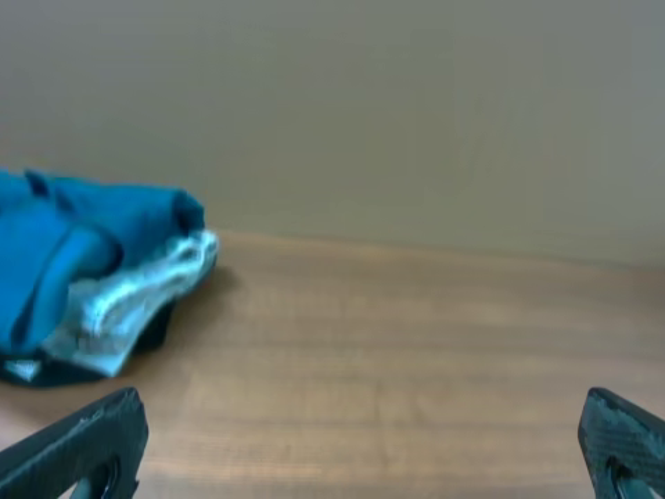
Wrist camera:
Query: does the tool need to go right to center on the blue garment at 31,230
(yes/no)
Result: no
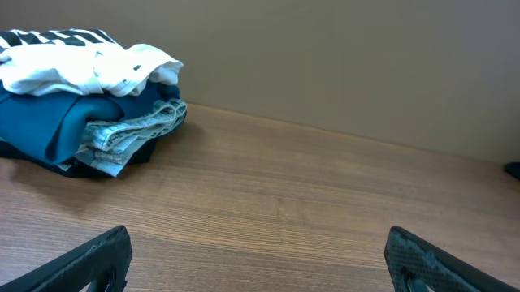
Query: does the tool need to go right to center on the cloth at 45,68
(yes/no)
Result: no
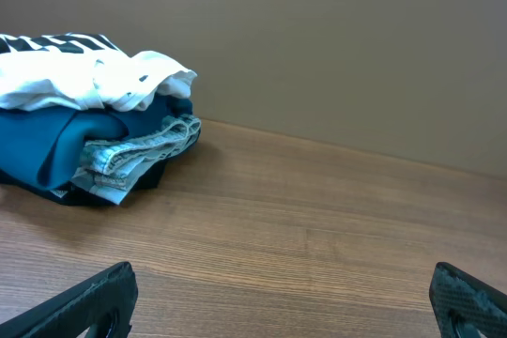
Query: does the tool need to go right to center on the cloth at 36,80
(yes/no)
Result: no
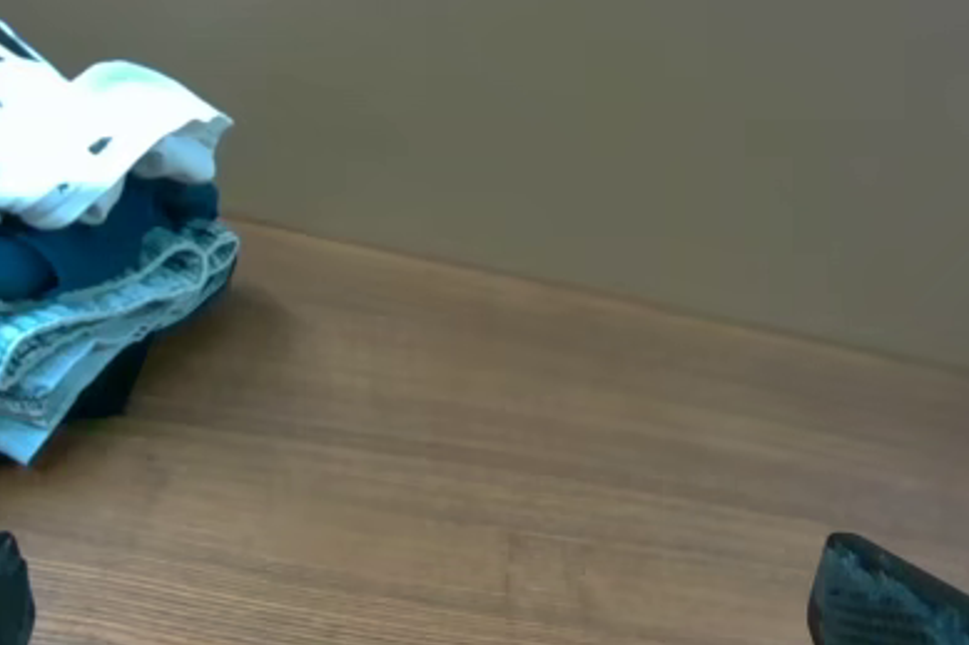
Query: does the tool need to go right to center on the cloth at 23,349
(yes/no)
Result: no
